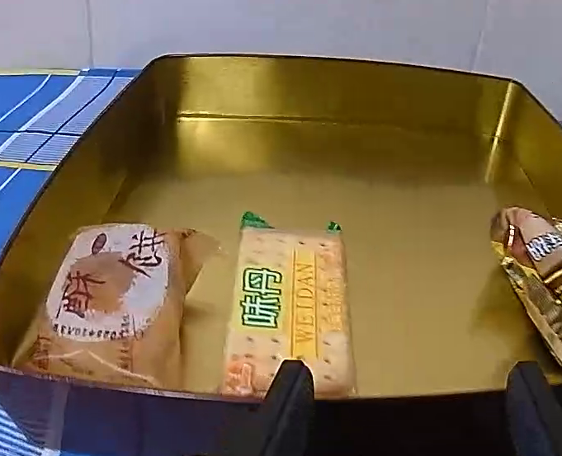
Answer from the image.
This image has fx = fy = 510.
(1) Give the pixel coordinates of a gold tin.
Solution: (338, 124)
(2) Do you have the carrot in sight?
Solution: no
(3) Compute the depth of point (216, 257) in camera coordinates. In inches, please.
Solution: 10.1
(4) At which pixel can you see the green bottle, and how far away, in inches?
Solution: not in view
